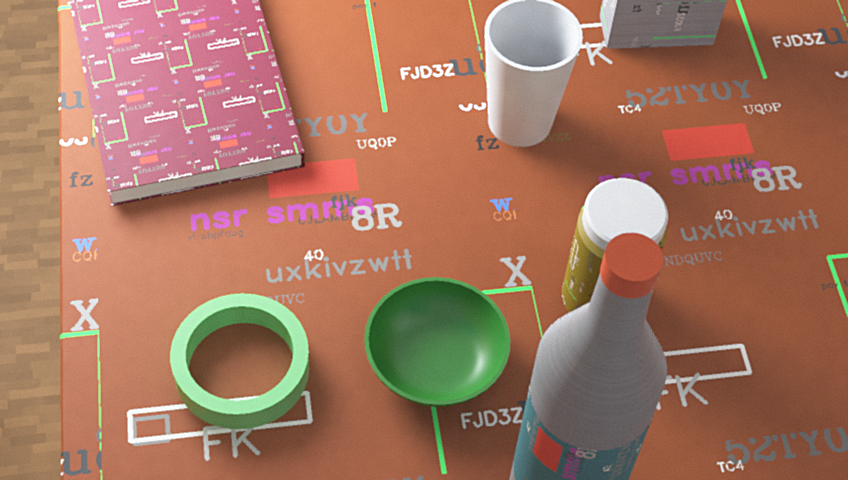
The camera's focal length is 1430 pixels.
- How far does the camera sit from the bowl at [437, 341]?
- 104.5 centimeters
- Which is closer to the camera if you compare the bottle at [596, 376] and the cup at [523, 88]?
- the bottle
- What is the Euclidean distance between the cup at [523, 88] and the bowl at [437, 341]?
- 20.2 centimeters
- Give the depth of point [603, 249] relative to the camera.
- 97.5 centimeters
